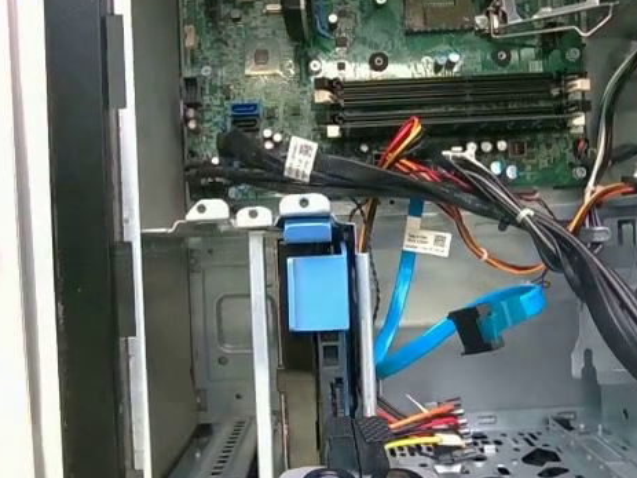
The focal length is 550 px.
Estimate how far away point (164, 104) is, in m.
0.29
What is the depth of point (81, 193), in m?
0.18
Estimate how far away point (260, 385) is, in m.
0.19
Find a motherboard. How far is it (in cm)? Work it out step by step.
Pixel: (341, 15)
Edge pixels: (182, 41), (582, 41)
Size in the image = 582 - 182 = 400 px
Physical size: about 24.2 cm
Distance = focal length * physical size / size in the image = 550 * 24.2 / 400 = 33.3 cm
